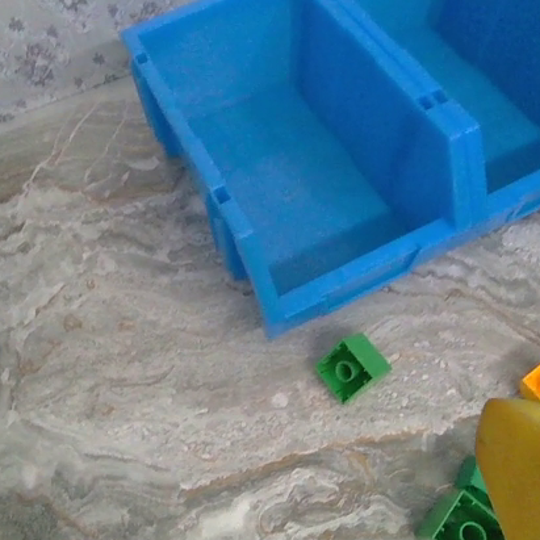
**Does the green lego seen at x=355, y=364 measure narrower than 60 mm? Yes or no?**
yes

**where is the green lego seen at x=355, y=364 relative to the blue bin seen at x=373, y=104 in camera left/right, up/down, forward/back terms? (Unit: mm)**
left 22 / down 178 / back 31

